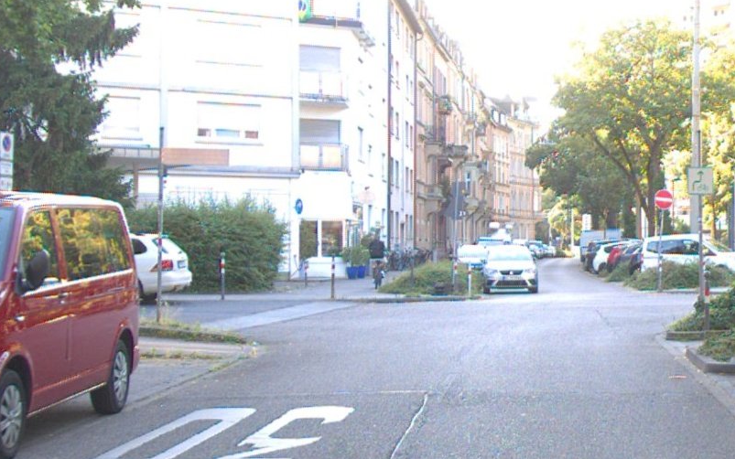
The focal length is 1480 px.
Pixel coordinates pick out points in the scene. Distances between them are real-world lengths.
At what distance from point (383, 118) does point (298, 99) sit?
20417mm

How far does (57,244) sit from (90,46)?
93.9 ft

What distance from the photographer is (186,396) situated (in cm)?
1565

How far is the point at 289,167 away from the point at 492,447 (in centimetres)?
4792

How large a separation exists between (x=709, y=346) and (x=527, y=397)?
193 inches

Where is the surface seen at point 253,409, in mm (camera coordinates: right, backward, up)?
(-1057, -14091, -1606)

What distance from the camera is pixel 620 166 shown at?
253 ft

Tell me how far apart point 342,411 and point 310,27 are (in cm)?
5068

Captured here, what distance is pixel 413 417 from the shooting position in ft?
43.2

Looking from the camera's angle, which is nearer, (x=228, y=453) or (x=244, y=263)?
(x=228, y=453)

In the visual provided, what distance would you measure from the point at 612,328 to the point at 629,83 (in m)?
42.1

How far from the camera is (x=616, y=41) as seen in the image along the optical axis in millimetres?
69263

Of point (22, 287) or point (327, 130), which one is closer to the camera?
point (22, 287)

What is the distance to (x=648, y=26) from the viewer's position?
6604cm

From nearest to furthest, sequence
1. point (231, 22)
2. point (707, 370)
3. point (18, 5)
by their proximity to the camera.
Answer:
point (707, 370) → point (18, 5) → point (231, 22)

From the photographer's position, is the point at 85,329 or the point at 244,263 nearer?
the point at 85,329

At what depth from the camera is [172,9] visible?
186 ft

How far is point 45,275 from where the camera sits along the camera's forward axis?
458 inches

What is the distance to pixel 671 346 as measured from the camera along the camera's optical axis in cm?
2076

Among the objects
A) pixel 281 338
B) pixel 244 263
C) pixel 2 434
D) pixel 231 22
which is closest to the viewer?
pixel 2 434

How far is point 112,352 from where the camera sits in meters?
13.8

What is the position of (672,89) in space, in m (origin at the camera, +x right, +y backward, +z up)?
(13.70, -65.73, 6.08)

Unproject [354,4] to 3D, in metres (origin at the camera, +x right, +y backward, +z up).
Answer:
(-0.56, -69.78, 10.01)
